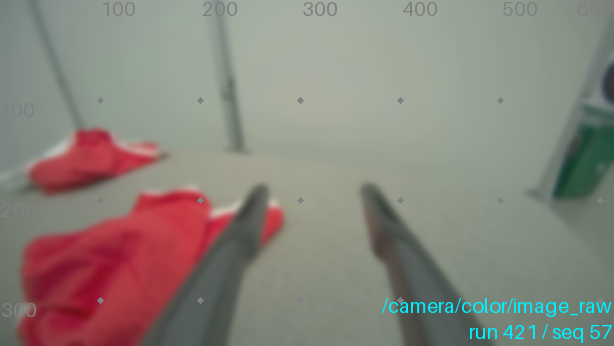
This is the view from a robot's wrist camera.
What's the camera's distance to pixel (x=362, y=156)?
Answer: 748 mm.
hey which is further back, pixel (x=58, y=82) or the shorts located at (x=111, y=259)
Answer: Pixel (x=58, y=82).
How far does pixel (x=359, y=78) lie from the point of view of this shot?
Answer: 656 mm.
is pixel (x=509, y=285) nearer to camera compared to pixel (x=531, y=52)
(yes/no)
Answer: Yes.
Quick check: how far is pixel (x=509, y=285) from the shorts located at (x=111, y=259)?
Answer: 355 mm.
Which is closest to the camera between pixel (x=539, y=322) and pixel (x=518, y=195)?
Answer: Pixel (x=539, y=322).
